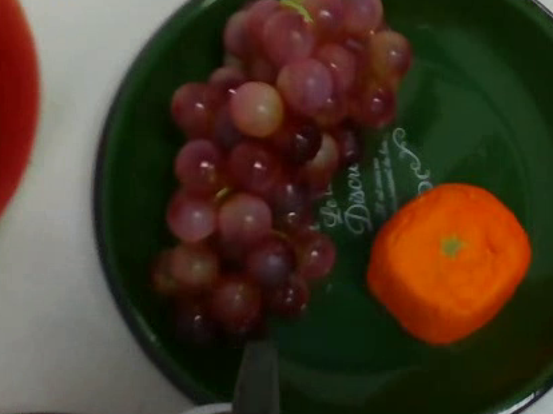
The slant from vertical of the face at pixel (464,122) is 86 deg.
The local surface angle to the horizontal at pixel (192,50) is 58 deg.
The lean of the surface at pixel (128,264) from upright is 38 deg.
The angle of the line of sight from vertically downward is 18 deg.
